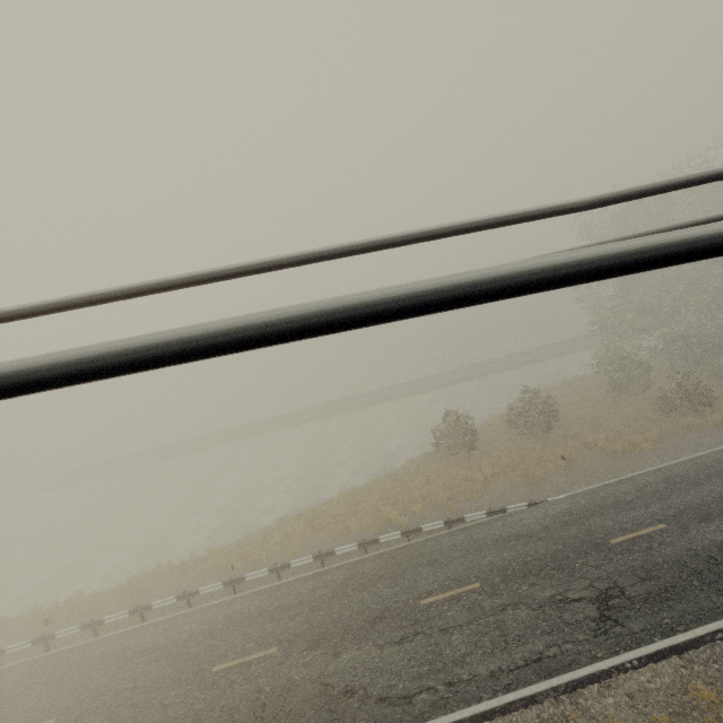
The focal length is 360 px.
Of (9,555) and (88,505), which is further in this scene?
(88,505)

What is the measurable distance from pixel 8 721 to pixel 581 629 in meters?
19.0

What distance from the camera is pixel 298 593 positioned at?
48.9 feet

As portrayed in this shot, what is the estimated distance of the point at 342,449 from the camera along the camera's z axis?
32.8 meters

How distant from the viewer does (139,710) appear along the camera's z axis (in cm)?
1146

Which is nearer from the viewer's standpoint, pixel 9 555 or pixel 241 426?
pixel 9 555

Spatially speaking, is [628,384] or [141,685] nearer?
[141,685]

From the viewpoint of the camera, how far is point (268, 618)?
1393 cm

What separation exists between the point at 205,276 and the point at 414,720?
12.5 m

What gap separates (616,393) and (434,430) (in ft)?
47.4

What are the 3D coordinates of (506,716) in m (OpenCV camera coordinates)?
(3.64, 8.90, 9.05)

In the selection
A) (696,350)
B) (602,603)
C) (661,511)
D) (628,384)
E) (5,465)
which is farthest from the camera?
(5,465)

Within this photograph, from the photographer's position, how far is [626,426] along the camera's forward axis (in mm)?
22812

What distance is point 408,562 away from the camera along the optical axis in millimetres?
15125

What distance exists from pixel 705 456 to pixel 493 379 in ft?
86.4

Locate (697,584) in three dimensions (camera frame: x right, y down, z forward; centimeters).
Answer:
(1024, 680, 1102)

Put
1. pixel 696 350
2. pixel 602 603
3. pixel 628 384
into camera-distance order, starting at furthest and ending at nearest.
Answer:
pixel 628 384 > pixel 696 350 > pixel 602 603

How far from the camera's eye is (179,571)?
61.4 feet

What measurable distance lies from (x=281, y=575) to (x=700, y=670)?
1452 cm

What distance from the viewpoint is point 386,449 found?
30062mm
